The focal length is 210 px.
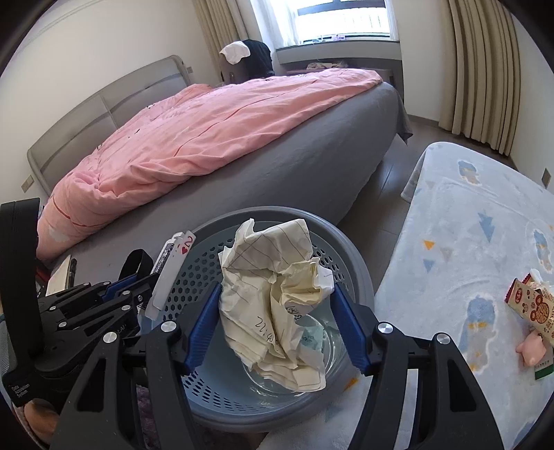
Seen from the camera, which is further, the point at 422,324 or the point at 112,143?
the point at 112,143

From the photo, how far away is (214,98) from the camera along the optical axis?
83.3cm

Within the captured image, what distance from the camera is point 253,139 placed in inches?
14.38

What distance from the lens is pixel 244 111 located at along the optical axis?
0.439 m

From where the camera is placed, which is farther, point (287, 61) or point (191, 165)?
point (287, 61)

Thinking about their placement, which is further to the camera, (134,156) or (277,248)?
(134,156)

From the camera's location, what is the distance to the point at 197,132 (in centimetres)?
40.8

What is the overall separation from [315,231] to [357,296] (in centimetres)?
9.9

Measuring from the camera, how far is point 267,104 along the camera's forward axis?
0.452 m

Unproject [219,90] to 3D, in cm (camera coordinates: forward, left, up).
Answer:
(116.0, 39.3, 94.7)

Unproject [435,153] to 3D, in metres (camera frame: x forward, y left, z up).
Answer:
(0.320, -0.316, 0.157)

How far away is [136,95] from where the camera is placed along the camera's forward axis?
4.528ft

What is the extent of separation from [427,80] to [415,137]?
58.1 cm

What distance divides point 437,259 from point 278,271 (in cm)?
19.7

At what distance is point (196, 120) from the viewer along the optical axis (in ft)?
1.457

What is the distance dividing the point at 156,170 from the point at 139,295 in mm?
240

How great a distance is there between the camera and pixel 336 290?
101mm

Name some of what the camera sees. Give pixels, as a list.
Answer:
- snack packet (533, 308)
